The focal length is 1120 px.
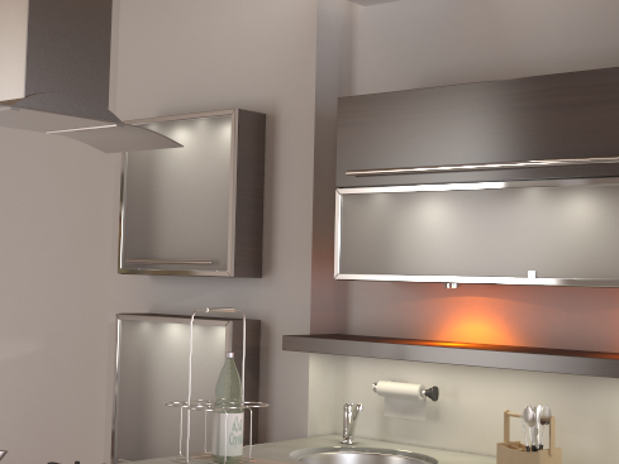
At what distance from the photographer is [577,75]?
3.16 metres

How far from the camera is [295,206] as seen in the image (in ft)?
13.1

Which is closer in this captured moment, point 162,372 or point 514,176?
point 514,176

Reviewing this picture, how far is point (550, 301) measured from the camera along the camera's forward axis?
3529mm

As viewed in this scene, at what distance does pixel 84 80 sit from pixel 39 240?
105 inches

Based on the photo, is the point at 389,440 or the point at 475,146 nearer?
the point at 475,146

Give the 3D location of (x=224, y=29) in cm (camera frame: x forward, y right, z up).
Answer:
(424, -32, 77)

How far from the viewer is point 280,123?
4.05 m

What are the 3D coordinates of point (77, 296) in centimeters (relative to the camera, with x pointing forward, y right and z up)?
(493, -103, -29)

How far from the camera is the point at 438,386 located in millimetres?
3763

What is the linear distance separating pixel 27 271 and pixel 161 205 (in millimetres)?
1270

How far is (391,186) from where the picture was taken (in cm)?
353

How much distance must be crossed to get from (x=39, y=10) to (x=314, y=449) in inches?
71.3

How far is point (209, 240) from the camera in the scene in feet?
13.2

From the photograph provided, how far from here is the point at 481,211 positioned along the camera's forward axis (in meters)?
3.34

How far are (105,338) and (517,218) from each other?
2.18m

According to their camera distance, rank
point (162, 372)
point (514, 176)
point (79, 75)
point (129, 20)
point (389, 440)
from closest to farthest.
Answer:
point (79, 75) < point (514, 176) < point (389, 440) < point (162, 372) < point (129, 20)

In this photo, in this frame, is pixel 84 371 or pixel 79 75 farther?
pixel 84 371

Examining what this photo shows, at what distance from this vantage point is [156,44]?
4.47 meters

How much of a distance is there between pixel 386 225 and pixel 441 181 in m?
0.24

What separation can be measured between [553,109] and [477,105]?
243 mm

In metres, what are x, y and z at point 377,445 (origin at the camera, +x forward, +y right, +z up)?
(3.78, 0.22, -0.71)

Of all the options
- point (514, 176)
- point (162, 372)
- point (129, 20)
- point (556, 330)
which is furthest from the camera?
point (129, 20)
